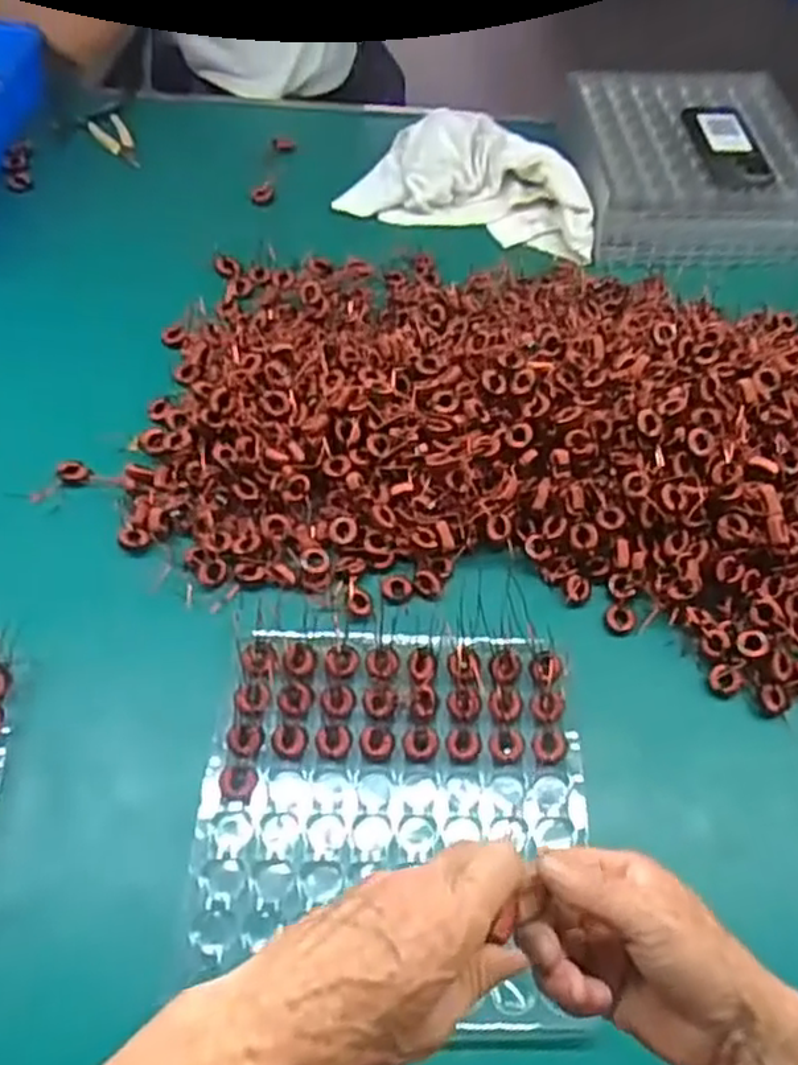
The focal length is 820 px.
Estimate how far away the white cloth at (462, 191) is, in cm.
102.9
